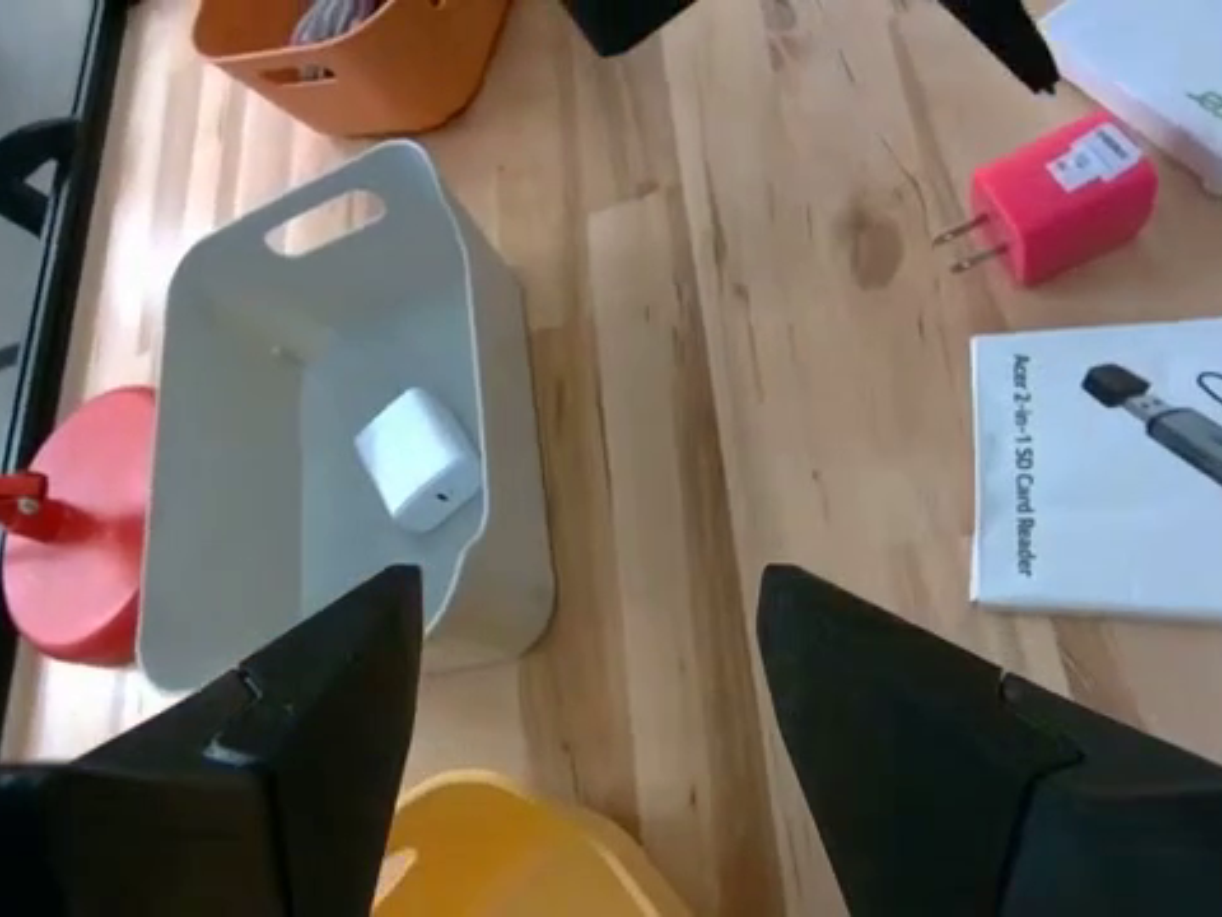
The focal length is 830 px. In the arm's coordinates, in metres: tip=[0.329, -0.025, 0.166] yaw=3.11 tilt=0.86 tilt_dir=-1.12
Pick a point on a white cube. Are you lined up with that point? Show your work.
White cube: at (418, 459)
Where the gripper would land if it went straight down: (844, 721)
Gap right in the picture ~ -0.144 m
Gap up in the picture ~ 0.105 m
Picture right, in the arm's axes = (cos(yaw), sin(yaw)) = (cos(3.11), sin(3.11)) = (-1.000, 0.032)
Picture up, in the arm's axes = (-sin(yaw), cos(yaw)) = (-0.032, -1.000)
Move = gap right * picture right + gap up * picture up = -0.144 * (-1.000, 0.032) + 0.105 * (-0.032, -1.000) = (0.141, -0.110) m
Target = tip + move = (0.329, -0.025) + (0.141, -0.110) = (0.470, -0.135) m
Length of the move = sqrt(0.141**2 + (-0.110)**2) = 0.179 m
Lined up (within 0.02 m)? 0.179 >= 0.02, so no
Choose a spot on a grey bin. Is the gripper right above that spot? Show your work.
Grey bin: at (235, 281)
Where the gripper would land if it went straight down: (844, 721)
Gap right in the picture ~ -0.225 m
Gap up in the picture ~ 0.195 m
Picture right, in the arm's axes = (cos(yaw), sin(yaw)) = (cos(3.11), sin(3.11)) = (-1.000, 0.032)
Picture up, in the arm's axes = (-sin(yaw), cos(yaw)) = (-0.032, -1.000)
Move = gap right * picture right + gap up * picture up = -0.225 * (-1.000, 0.032) + 0.195 * (-0.032, -1.000) = (0.219, -0.202) m
Target = tip + move = (0.329, -0.025) + (0.219, -0.202) = (0.548, -0.227) m
Length of the move = sqrt(0.219**2 + (-0.202)**2) = 0.298 m
Lined up (within 0.02 m)? 0.298 >= 0.02, so no
